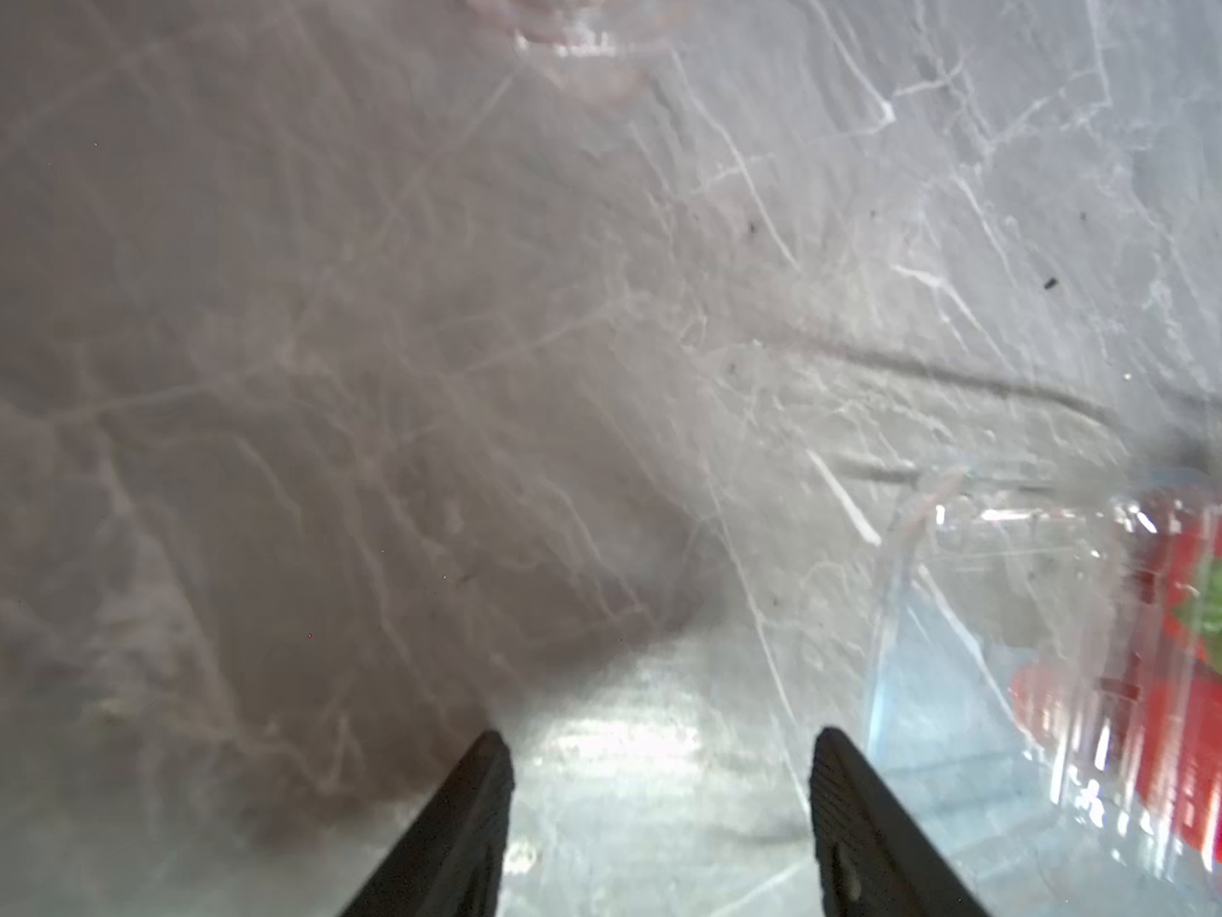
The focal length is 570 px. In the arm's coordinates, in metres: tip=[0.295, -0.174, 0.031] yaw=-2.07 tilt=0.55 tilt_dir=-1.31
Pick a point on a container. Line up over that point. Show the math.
Container: pixel (1050, 720)
Going straight down, the gripper lands at: (634, 708)
Gap right in the picture ≈ 0.121 m
Gap up in the picture ≈ -0.031 m
Picture right, in the arm's axes = (cos(yaw), sin(yaw)) = (cos(-2.07), sin(-2.07)) = (-0.479, -0.878)
Picture up, in the arm's axes = (-sin(yaw), cos(yaw)) = (0.878, -0.479)
Move = gap right * picture right + gap up * picture up = 0.121 * (-0.479, -0.878) + (-0.031) * (0.878, -0.479) = (-0.085, -0.091) m
Goal = tip + move = (0.295, -0.174) + (-0.085, -0.091) = (0.210, -0.265) m
Length of the move = sqrt((-0.085)^2 + (-0.091)^2) = 0.125 m
Lined up to begin with (within 0.02 m)? 0.125 >= 0.02, so no
